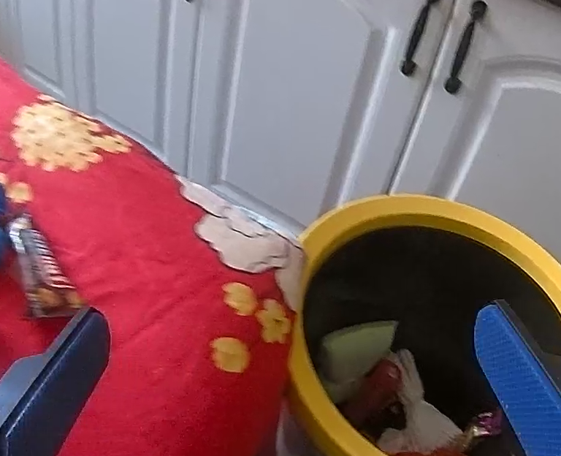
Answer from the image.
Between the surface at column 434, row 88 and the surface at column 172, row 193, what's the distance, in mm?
423 millimetres

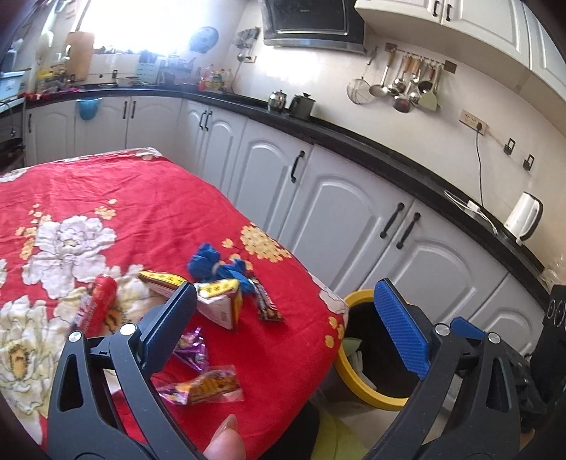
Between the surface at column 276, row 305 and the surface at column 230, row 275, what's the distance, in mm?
71 millimetres

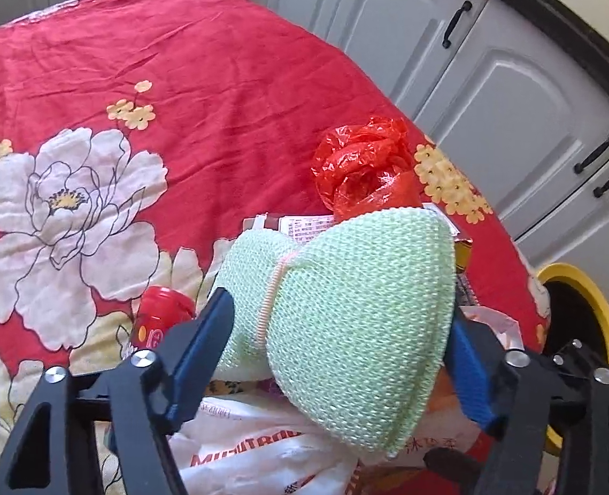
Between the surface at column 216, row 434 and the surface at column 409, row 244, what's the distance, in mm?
105 millimetres

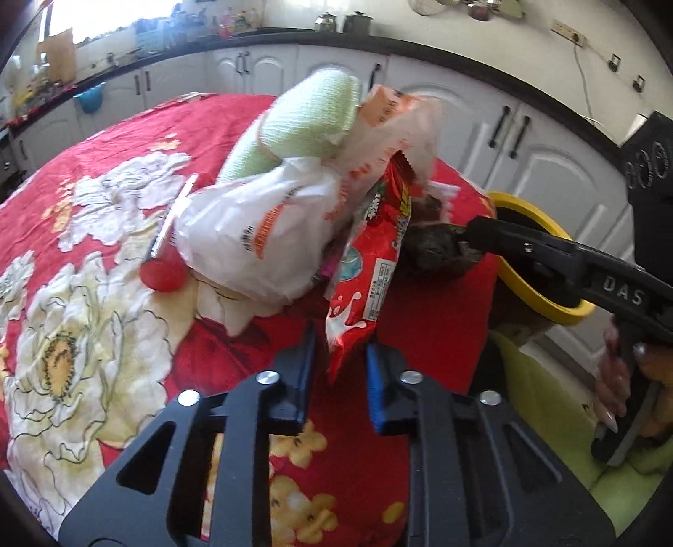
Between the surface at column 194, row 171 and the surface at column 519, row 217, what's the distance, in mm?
533 millimetres

